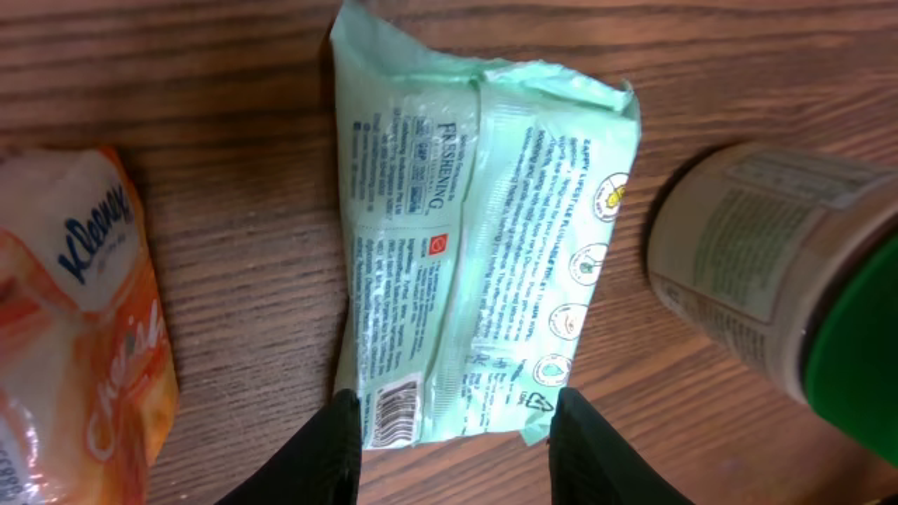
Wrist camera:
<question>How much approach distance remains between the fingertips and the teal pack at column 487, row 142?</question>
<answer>Looks like 0.032 meters.</answer>
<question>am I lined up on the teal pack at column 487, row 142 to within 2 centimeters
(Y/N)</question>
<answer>N.</answer>
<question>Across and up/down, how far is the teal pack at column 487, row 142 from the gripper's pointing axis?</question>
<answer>Move the gripper 0.009 meters right and 0.050 meters up.</answer>
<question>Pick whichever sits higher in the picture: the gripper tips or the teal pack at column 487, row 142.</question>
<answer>In the picture, the teal pack at column 487, row 142 appears higher than the gripper tips.</answer>
